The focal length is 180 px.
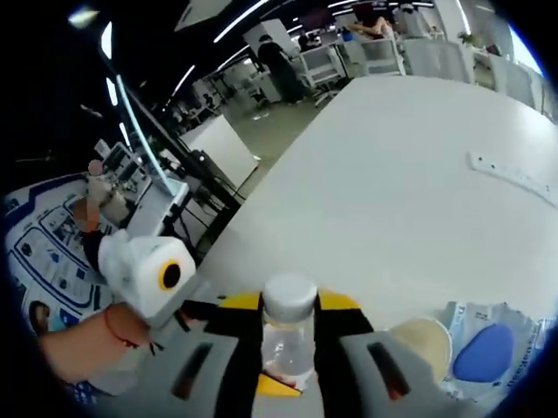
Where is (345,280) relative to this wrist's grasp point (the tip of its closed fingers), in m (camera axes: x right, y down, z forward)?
(0.066, 0.036, 0.093)

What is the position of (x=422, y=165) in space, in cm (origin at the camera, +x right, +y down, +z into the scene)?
(24.4, -8.2, 25.6)

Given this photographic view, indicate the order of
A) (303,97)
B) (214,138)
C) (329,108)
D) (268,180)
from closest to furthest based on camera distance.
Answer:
(268,180) → (329,108) → (214,138) → (303,97)

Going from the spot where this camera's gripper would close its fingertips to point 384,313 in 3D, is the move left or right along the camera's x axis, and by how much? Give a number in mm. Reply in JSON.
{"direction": "right", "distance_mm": 104}

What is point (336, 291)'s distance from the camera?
218mm

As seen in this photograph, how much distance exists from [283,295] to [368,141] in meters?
0.379

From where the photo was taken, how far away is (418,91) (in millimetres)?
392

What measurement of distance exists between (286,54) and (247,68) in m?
2.214

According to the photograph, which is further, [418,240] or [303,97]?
[303,97]

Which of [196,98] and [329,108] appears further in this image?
[196,98]

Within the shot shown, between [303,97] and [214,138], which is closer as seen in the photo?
[214,138]

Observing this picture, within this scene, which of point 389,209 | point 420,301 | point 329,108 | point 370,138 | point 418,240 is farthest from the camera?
point 329,108

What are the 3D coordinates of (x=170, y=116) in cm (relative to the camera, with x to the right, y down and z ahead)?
(-330.3, -271.0, 390.0)

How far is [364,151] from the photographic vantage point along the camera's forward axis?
0.344 metres

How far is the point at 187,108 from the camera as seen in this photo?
411.8 cm

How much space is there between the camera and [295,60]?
2.237 metres

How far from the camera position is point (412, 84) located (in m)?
0.438

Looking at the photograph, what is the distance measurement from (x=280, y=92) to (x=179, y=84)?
10.647 ft

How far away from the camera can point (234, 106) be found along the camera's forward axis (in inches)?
175.87

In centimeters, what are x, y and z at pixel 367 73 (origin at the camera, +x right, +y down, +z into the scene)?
(95.9, -164.4, 155.6)

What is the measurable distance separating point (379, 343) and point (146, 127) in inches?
19.99

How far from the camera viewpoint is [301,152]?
0.445 metres

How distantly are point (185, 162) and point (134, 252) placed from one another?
0.354 metres

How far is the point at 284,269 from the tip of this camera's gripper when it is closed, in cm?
15.0

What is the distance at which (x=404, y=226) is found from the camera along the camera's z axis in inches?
8.66

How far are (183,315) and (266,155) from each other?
2.184 m

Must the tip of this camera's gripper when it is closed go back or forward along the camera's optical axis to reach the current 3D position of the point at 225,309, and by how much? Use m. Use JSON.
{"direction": "back", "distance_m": 0.048}
